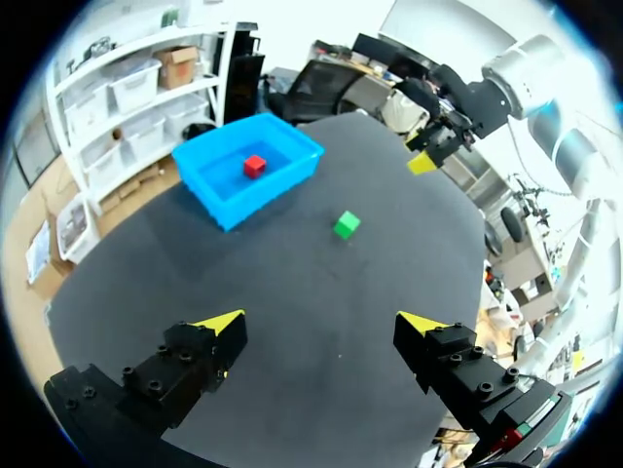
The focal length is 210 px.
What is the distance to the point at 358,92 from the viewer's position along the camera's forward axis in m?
1.770

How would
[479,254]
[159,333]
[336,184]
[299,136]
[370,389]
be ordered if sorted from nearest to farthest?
[159,333] → [370,389] → [299,136] → [336,184] → [479,254]

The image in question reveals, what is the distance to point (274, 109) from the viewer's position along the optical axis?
118.8 cm

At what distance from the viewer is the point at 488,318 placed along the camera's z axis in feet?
4.668

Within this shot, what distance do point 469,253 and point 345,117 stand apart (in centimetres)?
61.4

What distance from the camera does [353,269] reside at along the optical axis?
1.094 feet

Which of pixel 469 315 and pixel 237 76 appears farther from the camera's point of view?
pixel 237 76

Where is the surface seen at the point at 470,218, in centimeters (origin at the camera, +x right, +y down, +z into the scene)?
(54.2, -7.1, 59.5)

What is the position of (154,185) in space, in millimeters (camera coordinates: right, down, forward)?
(-1131, -361, 1028)

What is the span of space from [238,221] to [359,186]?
280mm

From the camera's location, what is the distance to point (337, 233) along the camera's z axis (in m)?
0.360

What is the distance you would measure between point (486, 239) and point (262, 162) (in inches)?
63.45

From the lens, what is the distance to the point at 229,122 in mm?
1468

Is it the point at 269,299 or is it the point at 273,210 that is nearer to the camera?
the point at 269,299

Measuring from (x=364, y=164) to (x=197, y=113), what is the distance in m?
1.276

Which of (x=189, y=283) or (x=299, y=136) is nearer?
(x=189, y=283)

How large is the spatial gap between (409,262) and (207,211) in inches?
15.11

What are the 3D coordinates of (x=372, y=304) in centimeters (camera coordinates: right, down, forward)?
(8.4, 10.6, 31.1)

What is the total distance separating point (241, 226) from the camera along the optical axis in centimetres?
30.6

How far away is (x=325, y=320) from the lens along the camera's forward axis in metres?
0.275

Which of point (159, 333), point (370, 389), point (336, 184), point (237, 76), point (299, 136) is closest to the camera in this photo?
point (159, 333)

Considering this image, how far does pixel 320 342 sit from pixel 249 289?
0.121 m

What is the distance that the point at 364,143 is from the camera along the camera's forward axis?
1.894ft
